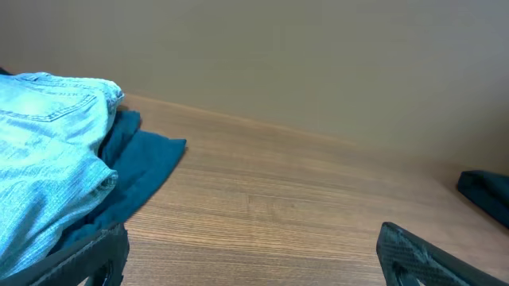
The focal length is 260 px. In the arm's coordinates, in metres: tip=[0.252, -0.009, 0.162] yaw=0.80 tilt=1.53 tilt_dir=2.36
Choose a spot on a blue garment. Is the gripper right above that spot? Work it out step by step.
Blue garment: pixel (57, 108)
Spot straight below the gripper: below the image
Offset right in the image ≈ -0.237 m
Offset up in the image ≈ 0.250 m
Image right, in the arm's axes = (cos(yaw), sin(yaw)) = (cos(0.80), sin(0.80)) = (0.697, 0.717)
Image up, in the arm's axes = (-sin(yaw), cos(yaw)) = (-0.717, 0.697)
Move = offset right · image right + offset up · image up = -0.237 · (0.697, 0.717) + 0.250 · (-0.717, 0.697) = (-0.344, 0.004) m
Target = tip + move = (0.252, -0.009) + (-0.344, 0.004) = (-0.092, -0.005) m
Length of the move = √((-0.344)² + 0.004²) = 0.344 m
Lined up (within 0.02 m)? 0.344 ≥ 0.02, so no
